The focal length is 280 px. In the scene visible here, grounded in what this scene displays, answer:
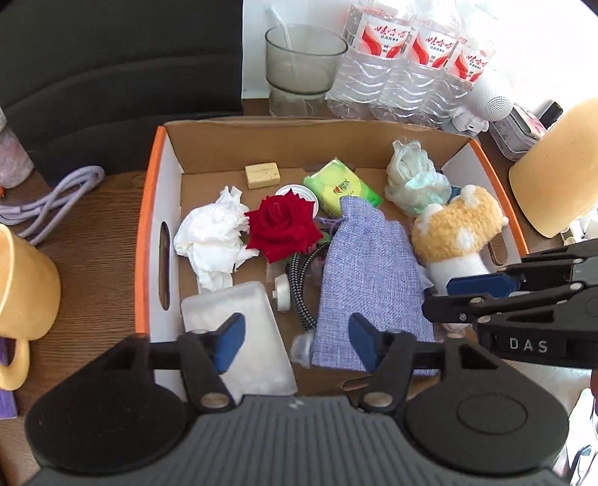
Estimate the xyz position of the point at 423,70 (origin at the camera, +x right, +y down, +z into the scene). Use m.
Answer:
(0.148, -0.212, 0.254)

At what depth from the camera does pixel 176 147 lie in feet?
0.746

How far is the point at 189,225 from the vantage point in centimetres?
21.5

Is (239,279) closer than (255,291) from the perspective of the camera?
No

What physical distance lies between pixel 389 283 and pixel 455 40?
29.0 cm

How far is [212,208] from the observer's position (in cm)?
21.8

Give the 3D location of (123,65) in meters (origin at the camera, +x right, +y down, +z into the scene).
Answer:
(-0.140, -0.149, 0.155)

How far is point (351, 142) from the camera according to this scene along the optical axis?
0.852ft

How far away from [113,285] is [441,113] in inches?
17.58

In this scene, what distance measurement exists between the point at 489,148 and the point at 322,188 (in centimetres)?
36.1

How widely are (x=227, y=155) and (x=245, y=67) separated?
0.459 feet

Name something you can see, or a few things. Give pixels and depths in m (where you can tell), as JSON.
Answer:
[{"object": "small clear bag", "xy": [301, 346]}, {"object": "cardboard box", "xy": [157, 209], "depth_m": 0.185}]

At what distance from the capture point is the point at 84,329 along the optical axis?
0.635 ft

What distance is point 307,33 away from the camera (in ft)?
0.807

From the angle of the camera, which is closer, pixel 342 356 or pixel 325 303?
pixel 342 356

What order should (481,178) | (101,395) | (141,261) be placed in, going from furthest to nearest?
(481,178)
(141,261)
(101,395)

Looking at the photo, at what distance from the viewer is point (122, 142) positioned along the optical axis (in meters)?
0.228

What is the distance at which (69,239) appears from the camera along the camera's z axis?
221mm
